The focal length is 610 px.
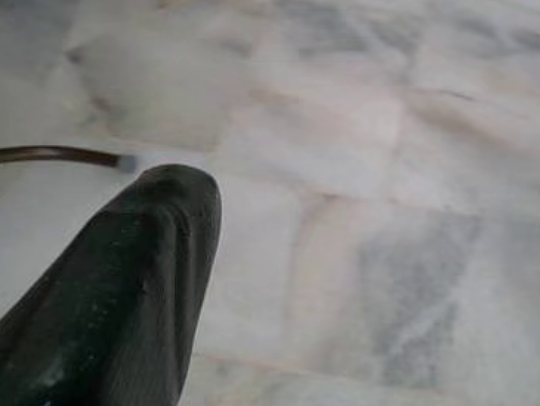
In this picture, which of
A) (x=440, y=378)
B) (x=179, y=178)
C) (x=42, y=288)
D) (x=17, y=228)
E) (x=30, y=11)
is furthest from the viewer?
(x=30, y=11)

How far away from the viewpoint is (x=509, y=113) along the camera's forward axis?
34.40 inches

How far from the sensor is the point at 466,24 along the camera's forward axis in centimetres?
95.0

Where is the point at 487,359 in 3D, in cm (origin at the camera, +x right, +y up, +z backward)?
(28.1, -20.2, -75.6)

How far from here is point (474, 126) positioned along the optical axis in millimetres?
873

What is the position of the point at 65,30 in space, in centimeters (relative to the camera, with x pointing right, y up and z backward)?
(-34.3, 29.4, -104.9)

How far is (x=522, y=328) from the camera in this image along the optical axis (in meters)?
0.762

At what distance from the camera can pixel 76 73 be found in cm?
100.6

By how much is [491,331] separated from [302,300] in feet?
0.832

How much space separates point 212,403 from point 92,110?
18.93 inches

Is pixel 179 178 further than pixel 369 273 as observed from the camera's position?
No

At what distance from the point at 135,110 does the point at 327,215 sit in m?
0.349

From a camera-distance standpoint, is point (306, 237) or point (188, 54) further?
point (188, 54)

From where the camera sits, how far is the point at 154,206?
0.081 metres

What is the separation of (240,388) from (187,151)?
34.8 cm

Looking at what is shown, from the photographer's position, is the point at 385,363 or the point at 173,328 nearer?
the point at 173,328

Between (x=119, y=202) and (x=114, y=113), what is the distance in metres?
0.915

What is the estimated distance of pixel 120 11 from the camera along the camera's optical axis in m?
1.055

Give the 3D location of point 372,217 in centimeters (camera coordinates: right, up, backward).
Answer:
(14.7, -2.0, -84.6)

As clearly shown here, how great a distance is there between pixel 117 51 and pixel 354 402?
0.665 meters

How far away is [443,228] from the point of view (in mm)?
825

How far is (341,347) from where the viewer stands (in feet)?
2.597

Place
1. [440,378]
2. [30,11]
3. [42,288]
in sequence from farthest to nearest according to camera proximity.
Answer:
[30,11]
[440,378]
[42,288]
